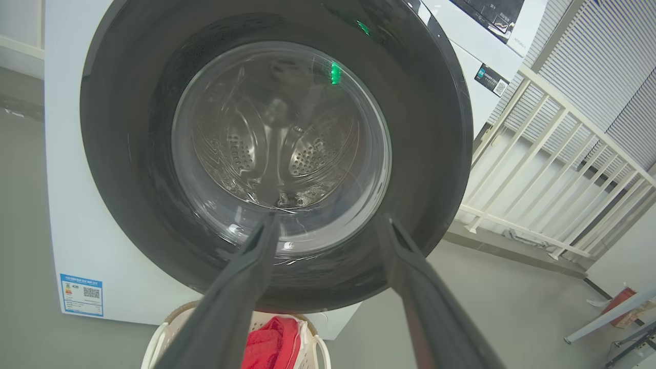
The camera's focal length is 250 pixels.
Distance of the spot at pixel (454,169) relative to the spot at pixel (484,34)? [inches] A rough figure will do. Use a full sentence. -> Measured point to point, the spot at pixel (484,34) and the spot at pixel (454,169) are 7 in apart.
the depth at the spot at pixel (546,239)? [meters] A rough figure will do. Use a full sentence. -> The range from the camera to the spot at pixel (546,239) is 1.79 m.
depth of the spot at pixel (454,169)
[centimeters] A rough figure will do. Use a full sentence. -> The distance from the camera to the spot at pixel (454,169) is 37 cm.
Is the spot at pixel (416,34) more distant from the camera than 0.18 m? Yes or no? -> yes
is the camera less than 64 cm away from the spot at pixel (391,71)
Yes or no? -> yes
